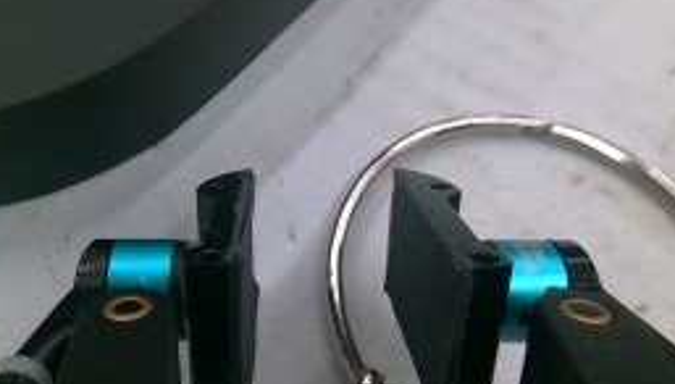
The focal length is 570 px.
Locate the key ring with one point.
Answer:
[636,167]

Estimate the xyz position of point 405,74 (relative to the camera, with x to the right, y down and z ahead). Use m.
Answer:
(0.016, -0.029, 0.145)

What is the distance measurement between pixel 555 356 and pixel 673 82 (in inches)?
4.68

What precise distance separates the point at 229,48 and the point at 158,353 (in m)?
0.08

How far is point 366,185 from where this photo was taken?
128mm

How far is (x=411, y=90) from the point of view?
0.14m

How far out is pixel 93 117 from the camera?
0.340 feet

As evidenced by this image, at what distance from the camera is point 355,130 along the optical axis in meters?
0.14

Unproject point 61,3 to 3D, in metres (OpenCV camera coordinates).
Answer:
(-0.069, -0.047, 0.137)

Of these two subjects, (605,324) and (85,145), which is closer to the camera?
(605,324)

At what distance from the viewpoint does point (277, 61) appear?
0.14 m

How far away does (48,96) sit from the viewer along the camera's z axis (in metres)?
0.09

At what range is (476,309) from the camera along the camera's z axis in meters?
0.07

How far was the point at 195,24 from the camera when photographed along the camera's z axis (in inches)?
4.22

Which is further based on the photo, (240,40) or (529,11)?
(529,11)

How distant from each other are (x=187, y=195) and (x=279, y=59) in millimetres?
43

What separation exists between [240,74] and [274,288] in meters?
0.05

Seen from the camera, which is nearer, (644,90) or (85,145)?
(85,145)
